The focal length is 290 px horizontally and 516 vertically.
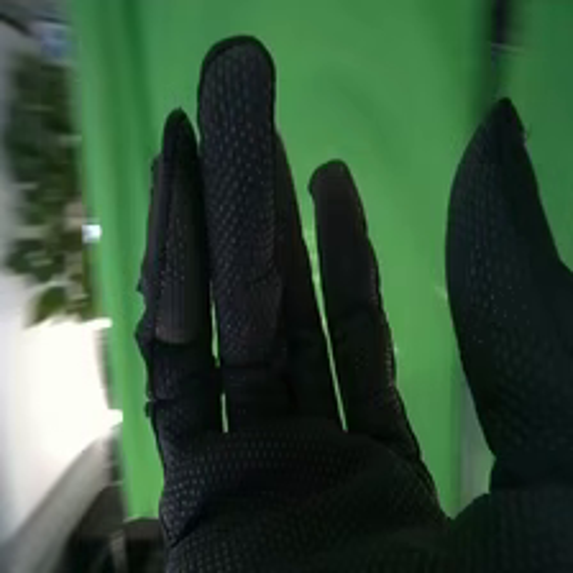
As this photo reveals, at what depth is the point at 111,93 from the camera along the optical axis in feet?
3.680

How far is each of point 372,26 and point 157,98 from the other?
0.837 meters

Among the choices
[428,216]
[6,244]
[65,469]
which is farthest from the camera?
[65,469]

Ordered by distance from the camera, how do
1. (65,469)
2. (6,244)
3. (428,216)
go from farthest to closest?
(65,469)
(6,244)
(428,216)

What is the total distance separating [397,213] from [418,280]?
166 millimetres

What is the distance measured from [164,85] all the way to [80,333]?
8.395ft

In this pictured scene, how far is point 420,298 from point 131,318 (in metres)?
1.197

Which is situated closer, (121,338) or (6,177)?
(121,338)

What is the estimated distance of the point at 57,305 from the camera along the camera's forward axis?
2530 mm

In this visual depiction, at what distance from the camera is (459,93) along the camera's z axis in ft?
3.343

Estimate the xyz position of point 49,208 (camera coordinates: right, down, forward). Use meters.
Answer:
(-2.054, -0.368, 2.456)

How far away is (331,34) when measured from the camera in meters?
1.069

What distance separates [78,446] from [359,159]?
3.295 meters

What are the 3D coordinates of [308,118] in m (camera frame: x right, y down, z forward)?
(0.073, -0.360, 1.115)

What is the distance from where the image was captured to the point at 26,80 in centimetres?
233.0

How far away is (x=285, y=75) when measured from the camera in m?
1.103

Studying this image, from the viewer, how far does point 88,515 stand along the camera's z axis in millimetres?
2890

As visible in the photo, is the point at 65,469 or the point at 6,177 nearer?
the point at 6,177

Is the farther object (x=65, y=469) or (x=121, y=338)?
(x=65, y=469)

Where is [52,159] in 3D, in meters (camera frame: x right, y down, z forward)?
(-1.993, -0.591, 2.409)

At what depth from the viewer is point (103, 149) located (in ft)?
3.747

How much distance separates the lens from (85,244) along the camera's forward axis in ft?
8.539

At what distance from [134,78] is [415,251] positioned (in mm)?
1158
